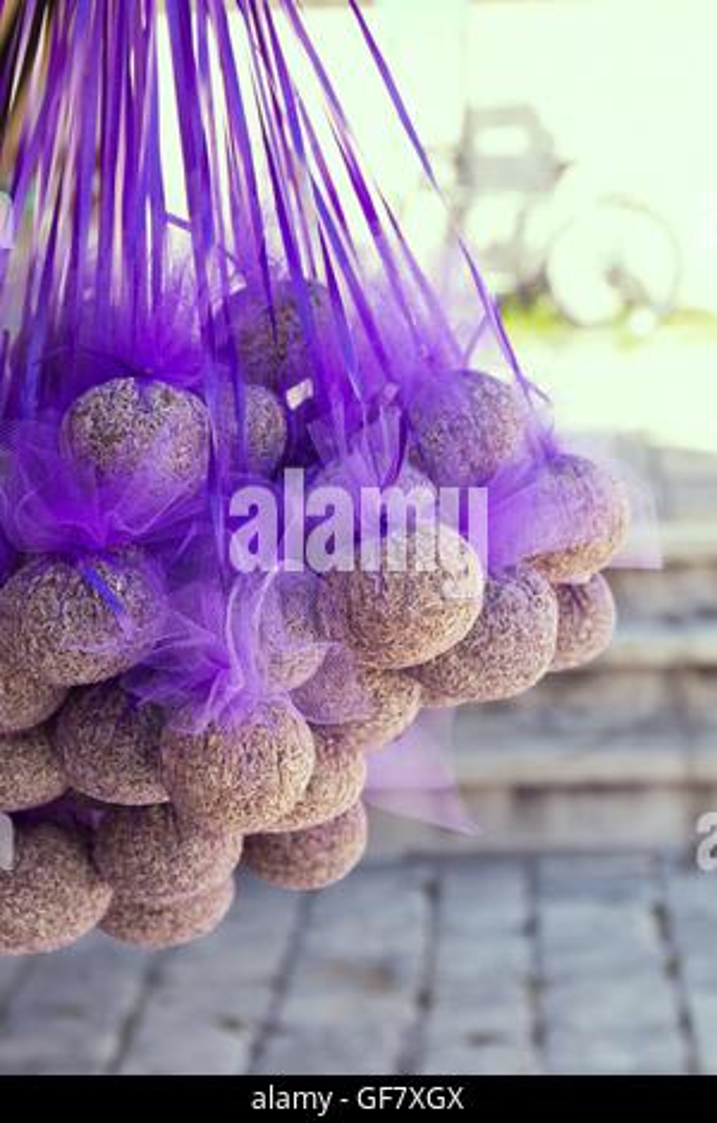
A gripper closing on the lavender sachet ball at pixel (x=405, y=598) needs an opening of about 6.5 centimetres.
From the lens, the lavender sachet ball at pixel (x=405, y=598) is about 102.8 centimetres away.
